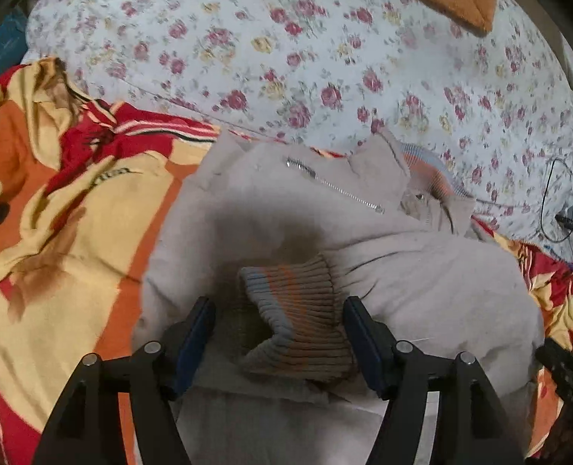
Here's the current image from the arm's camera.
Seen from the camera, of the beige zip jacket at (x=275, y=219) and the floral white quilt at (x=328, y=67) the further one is the floral white quilt.
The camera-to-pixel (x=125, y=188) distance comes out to 17cm.
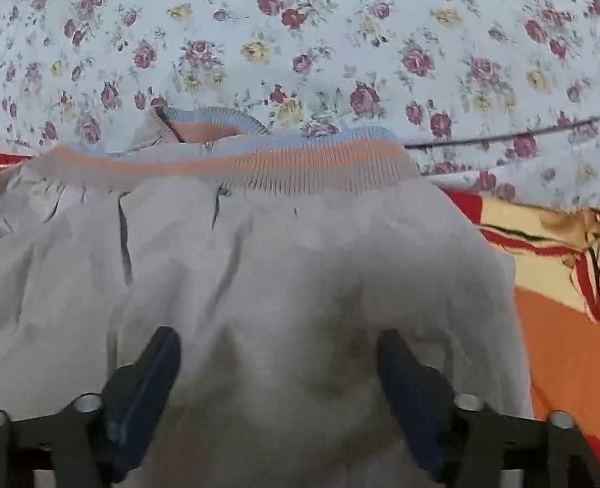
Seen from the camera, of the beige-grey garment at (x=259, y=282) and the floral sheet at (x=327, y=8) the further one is the floral sheet.
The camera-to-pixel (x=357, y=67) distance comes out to 27cm.
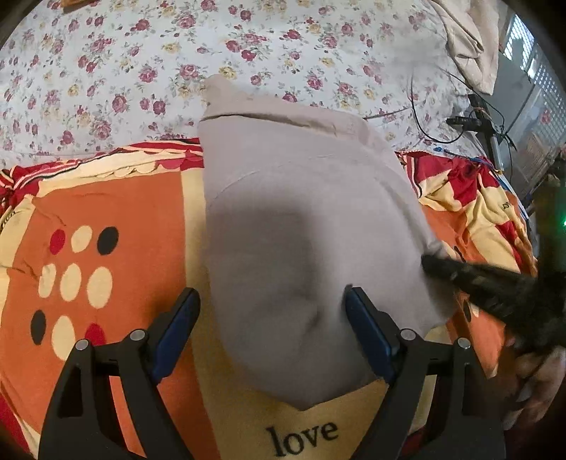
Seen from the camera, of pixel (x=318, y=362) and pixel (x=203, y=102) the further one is pixel (x=203, y=102).
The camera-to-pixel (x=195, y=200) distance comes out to 21cm.
